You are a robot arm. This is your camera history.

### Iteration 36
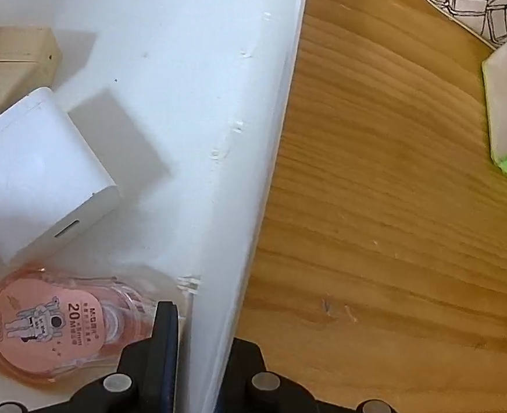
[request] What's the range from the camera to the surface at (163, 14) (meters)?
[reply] 0.170 meters.
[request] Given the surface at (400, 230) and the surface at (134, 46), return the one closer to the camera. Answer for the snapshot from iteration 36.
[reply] The surface at (134, 46).

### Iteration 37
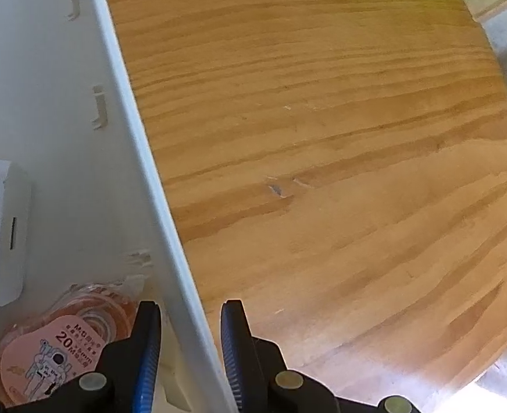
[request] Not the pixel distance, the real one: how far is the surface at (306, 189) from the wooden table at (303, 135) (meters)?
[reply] 0.032 meters.
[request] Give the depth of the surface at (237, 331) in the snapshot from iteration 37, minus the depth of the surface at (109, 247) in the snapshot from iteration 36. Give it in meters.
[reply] -0.052 meters.
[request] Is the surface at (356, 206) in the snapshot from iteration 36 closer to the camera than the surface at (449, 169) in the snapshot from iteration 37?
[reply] Yes.
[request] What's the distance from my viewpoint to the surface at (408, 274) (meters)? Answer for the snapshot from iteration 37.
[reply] 0.220 meters.
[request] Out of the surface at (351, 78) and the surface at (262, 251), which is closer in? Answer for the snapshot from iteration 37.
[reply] The surface at (262, 251).
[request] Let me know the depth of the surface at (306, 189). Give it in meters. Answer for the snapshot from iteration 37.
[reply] 0.201 meters.
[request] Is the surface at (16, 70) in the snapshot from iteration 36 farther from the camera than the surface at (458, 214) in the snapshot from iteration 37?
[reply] No.
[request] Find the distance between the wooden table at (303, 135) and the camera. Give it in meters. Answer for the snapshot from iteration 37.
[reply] 0.205 meters.
